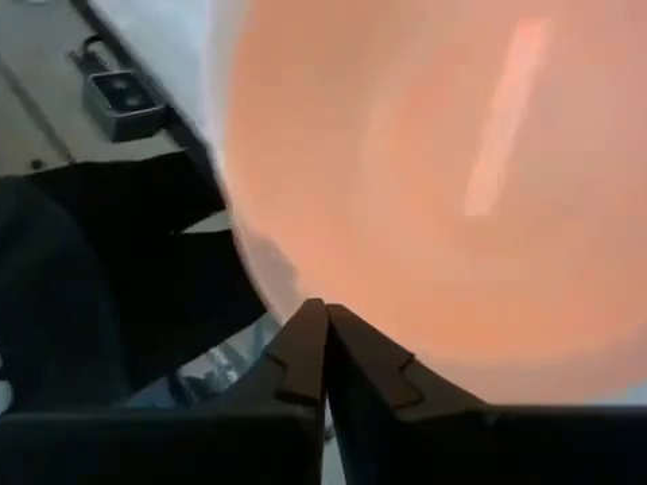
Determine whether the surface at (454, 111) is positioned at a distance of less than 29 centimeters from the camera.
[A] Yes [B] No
A
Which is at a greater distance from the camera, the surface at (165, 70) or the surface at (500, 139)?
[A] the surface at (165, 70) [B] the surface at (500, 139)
A
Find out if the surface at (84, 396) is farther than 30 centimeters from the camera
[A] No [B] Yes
B
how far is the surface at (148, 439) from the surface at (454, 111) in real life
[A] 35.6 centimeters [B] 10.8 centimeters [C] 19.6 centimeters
C
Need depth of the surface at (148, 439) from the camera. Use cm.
3.3 centimeters.
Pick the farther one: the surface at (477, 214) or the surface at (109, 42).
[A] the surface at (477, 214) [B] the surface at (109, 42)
B
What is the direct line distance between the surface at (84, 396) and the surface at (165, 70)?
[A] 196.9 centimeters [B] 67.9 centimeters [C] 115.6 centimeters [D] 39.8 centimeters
D
